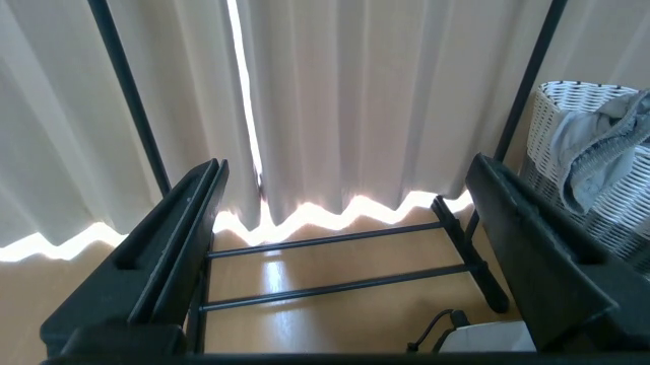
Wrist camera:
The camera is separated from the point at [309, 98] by 80.0 cm.
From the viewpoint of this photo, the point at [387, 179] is 98.1 cm away.
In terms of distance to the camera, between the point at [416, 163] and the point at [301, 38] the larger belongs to the point at [416, 163].
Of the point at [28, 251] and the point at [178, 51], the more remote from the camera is the point at [28, 251].
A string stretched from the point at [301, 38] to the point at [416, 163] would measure 49.2 cm.
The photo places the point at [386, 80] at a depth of 79.3 cm.
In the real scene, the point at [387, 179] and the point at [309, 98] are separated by 34.6 cm, point to point.
